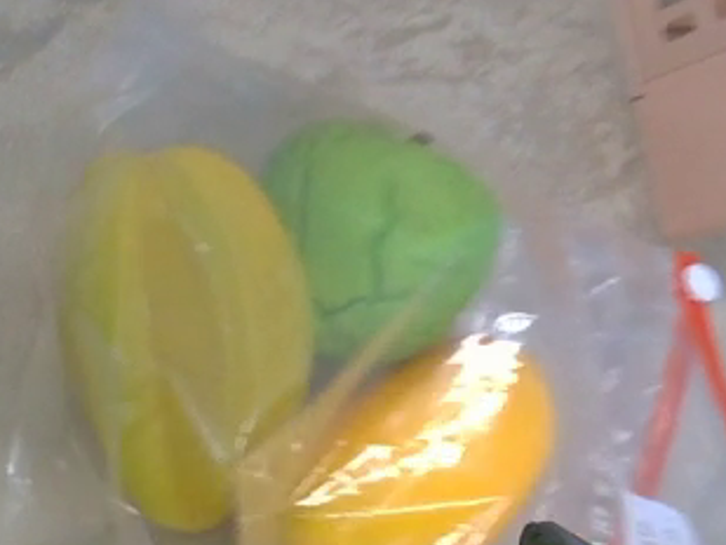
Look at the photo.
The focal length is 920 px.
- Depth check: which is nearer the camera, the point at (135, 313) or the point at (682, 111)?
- The point at (135, 313)
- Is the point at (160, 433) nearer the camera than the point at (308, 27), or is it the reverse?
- The point at (160, 433)
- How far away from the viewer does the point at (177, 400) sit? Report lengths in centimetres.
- Around 20.5 cm
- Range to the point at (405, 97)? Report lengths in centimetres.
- Around 33.2 cm
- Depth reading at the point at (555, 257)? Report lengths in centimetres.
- Around 36.7 cm
